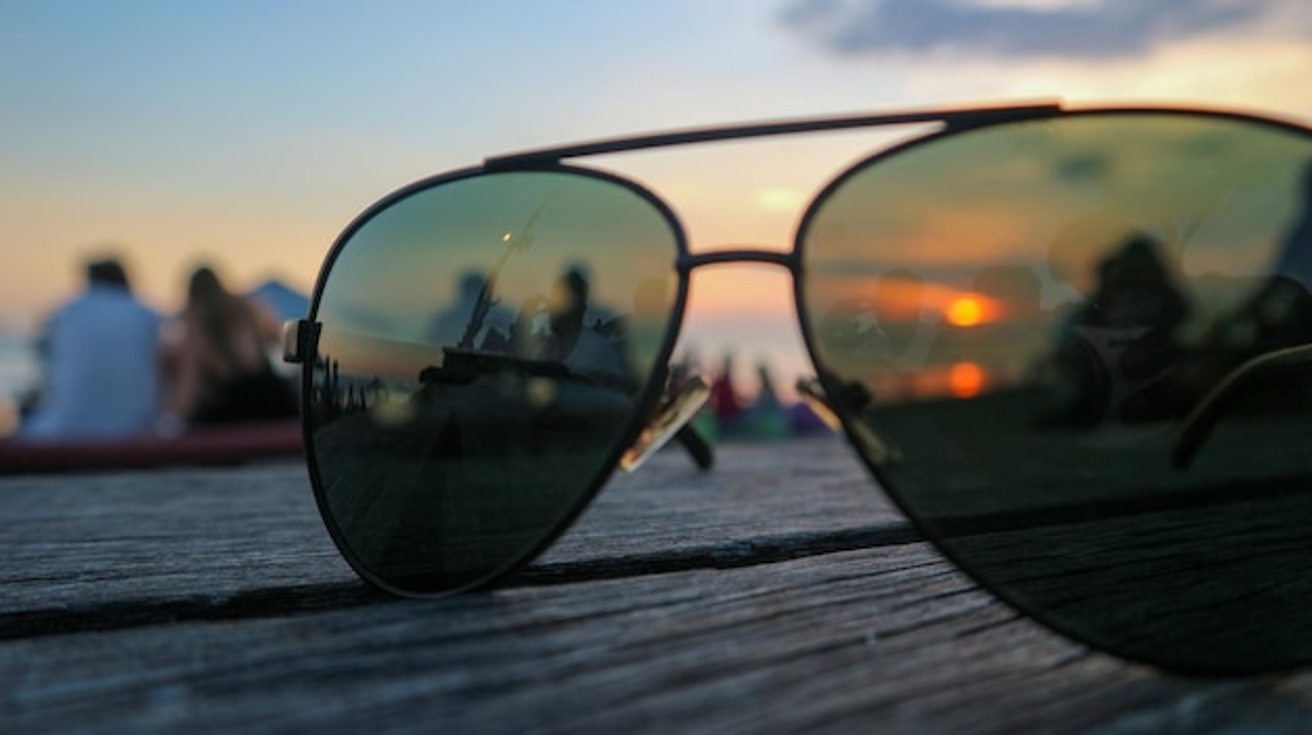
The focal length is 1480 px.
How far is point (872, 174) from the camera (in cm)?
18.3
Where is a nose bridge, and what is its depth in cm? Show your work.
Pixel: (740, 258)
Edge pixels: (680, 258), (797, 258)
Size in pixels = 797 − 680 = 117 px
True size ≈ 1.4 cm
Distance from the camera = focal length × true size / size in pixels = 1480 × 1.4 / 117 = 17.7 cm
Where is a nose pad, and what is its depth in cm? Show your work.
Pixel: (858, 421)
Edge pixels: (799, 380), (898, 461)
Size in pixels = √((898 − 799)² + (461 − 380)²) = 128 px
True size ≈ 1.5 cm
Distance from the camera = focal length × true size / size in pixels = 1480 × 1.5 / 128 = 17.3 cm
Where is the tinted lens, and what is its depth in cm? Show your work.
Pixel: (485, 365)
Edge pixels: (363, 574), (598, 176)
Size in pixels = √((598 − 363)² + (574 − 176)²) = 462 px
True size ≈ 5.7 cm
Distance from the camera = focal length × true size / size in pixels = 1480 × 5.7 / 462 = 18.3 cm
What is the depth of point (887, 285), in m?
0.187
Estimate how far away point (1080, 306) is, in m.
0.187
